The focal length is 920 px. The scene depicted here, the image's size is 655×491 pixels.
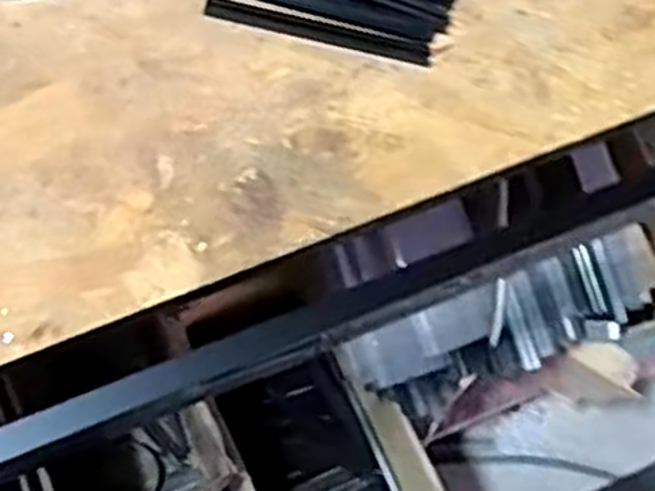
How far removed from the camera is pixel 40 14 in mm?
672

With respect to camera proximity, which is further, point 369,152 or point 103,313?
point 369,152

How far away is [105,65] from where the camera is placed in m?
0.67

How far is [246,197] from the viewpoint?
2.186 ft

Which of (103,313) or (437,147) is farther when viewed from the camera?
(437,147)

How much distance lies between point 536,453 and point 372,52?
1091 mm

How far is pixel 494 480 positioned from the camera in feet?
5.39

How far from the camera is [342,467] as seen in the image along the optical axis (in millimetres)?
1331

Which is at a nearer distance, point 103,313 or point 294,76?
point 103,313

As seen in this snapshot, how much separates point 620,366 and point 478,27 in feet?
2.19

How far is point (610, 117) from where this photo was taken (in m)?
0.74

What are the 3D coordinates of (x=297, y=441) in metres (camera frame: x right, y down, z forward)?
(-0.047, 0.266, 1.327)

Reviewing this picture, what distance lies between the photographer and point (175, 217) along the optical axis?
651 mm

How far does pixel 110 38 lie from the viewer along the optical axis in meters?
0.67

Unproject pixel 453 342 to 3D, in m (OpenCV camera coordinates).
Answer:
(0.137, 0.106, 1.109)

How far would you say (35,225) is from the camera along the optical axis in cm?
62.9

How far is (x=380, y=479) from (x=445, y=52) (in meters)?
0.74

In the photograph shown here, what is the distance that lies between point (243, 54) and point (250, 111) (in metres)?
0.05

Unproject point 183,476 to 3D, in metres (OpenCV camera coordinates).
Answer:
(-0.203, 0.318, 1.311)

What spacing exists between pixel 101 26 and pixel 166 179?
0.442 ft

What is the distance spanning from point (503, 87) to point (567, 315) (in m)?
0.49
